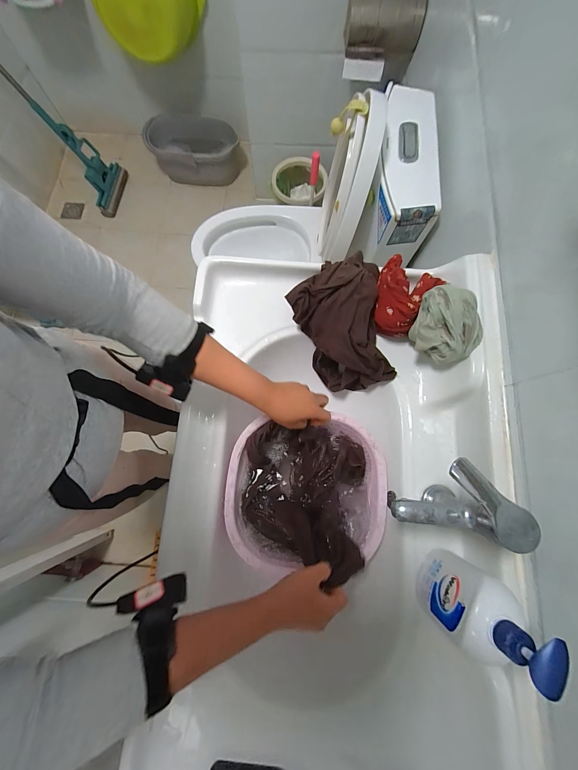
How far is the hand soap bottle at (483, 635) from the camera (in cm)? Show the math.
Opposite edges: (420, 566), (567, 684)
Actual size ≈ 22.8 cm
Size in the image = √((567 - 420)² + (684 - 566)²) = 189 px
Focal length ≈ 290 px
Depth = focal length × actual size / size in the image = 290 × 22.8 / 189 = 35.0 cm
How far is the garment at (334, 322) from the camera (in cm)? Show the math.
Opposite edges: (325, 263), (368, 388)
Actual size ≈ 24.0 cm
Size in the image = √((368 - 325)² + (388 - 263)²) = 132 px
Depth = focal length × actual size / size in the image = 290 × 24.0 / 132 = 52.7 cm
